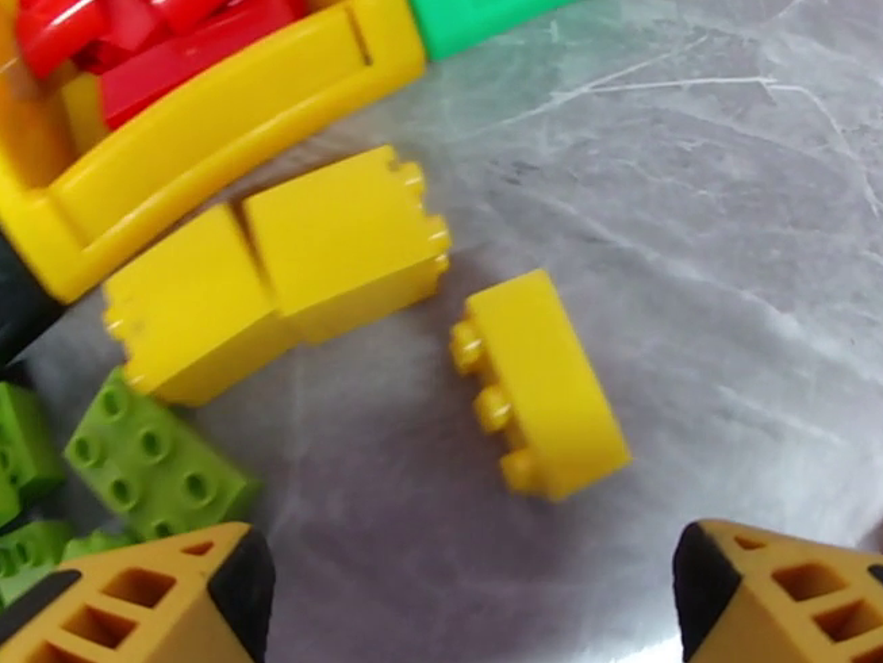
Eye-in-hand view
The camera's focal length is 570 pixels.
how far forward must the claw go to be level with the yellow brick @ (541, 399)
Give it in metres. The approach depth from the fingertips to the yellow brick @ (541, 399) is about 0.035 metres.
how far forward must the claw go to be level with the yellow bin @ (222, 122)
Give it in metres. The approach depth from the fingertips to the yellow bin @ (222, 122) is about 0.072 metres.
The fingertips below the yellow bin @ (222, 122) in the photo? Yes.
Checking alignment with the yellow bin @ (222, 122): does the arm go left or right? With the gripper as reference, the yellow bin @ (222, 122) sits to the left.
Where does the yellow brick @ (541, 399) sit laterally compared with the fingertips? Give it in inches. The off-center distance of the yellow brick @ (541, 399) from the gripper centerline is 0.5 inches to the right.
